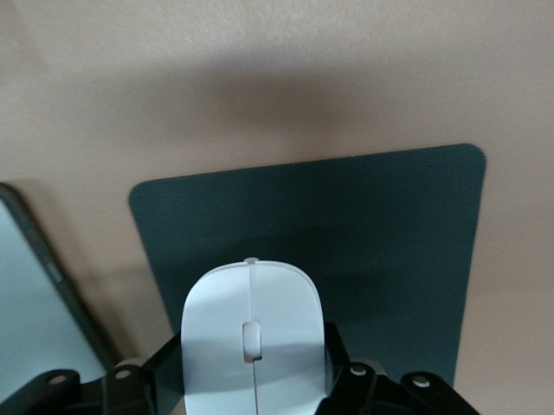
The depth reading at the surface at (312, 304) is 5.2 inches.
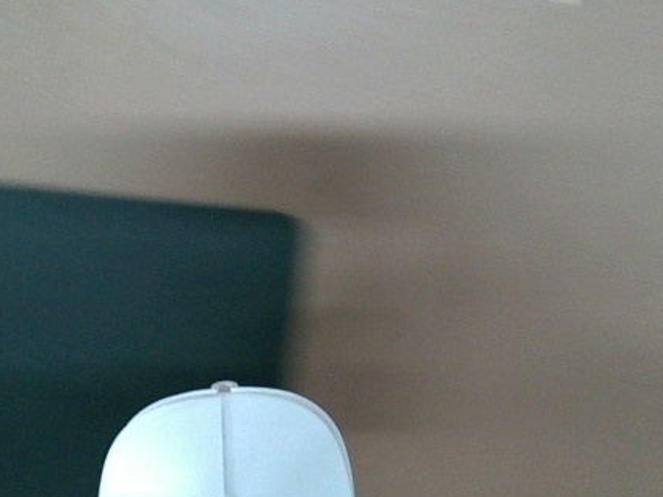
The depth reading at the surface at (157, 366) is 9.5 inches.
